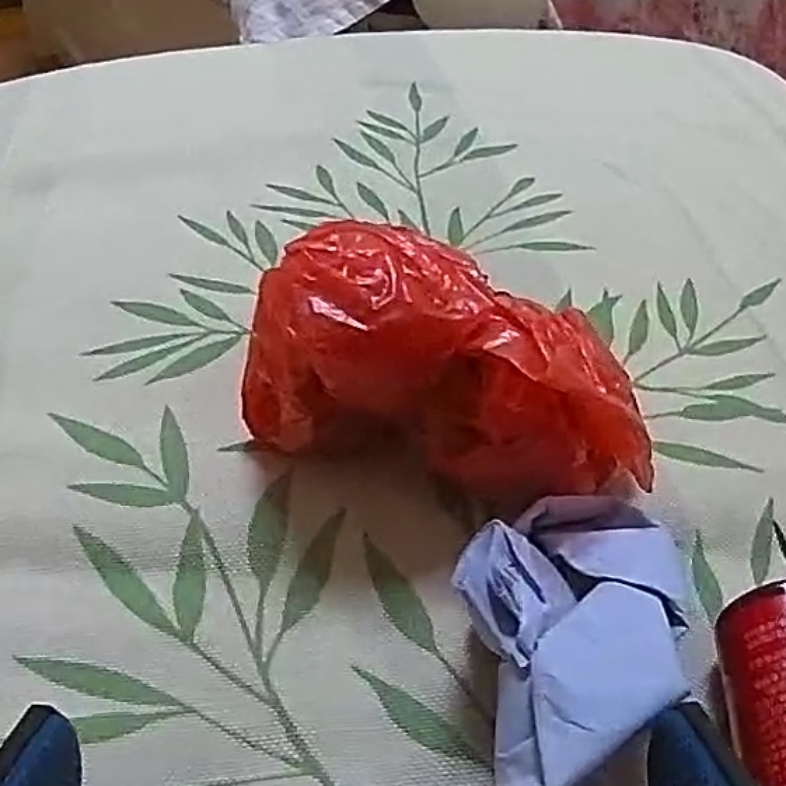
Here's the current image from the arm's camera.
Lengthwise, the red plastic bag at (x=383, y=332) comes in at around 6.8 centimeters.
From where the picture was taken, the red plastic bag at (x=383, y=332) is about 13.6 centimeters away.
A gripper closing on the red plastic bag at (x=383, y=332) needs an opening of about 3.5 centimeters.
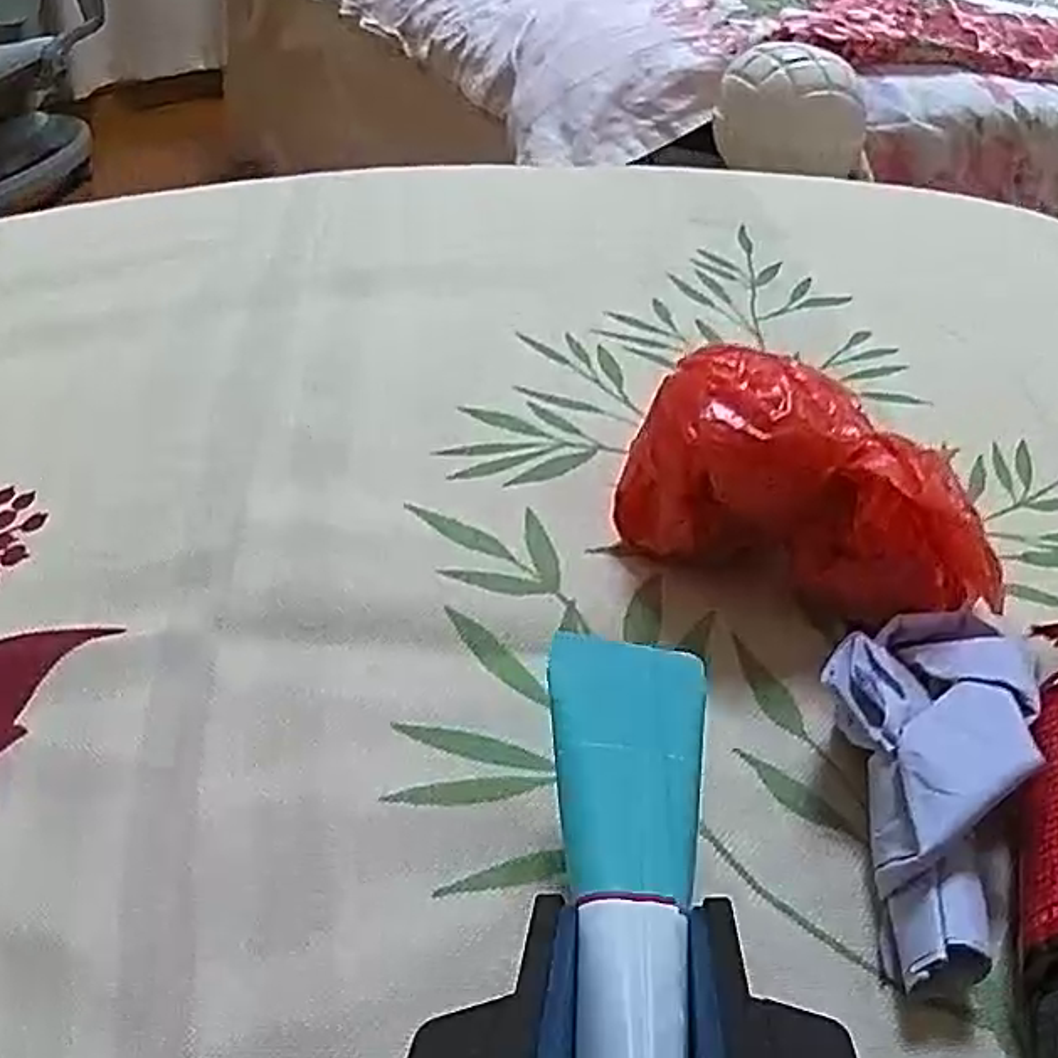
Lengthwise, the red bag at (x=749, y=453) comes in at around 6.8 centimeters.
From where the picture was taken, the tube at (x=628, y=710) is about 14.1 centimeters away.
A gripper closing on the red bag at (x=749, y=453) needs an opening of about 3.7 centimeters.
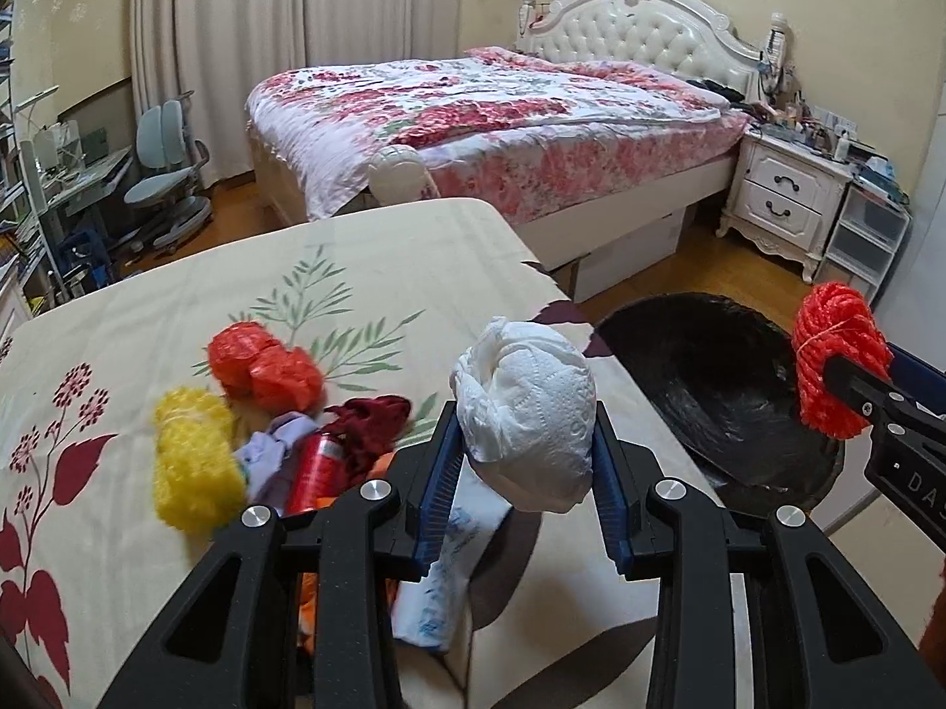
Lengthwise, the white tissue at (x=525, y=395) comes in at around 5.3 centimeters.
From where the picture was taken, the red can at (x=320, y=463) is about 15.6 centimeters away.
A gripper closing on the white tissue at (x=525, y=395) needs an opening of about 3.6 centimeters.
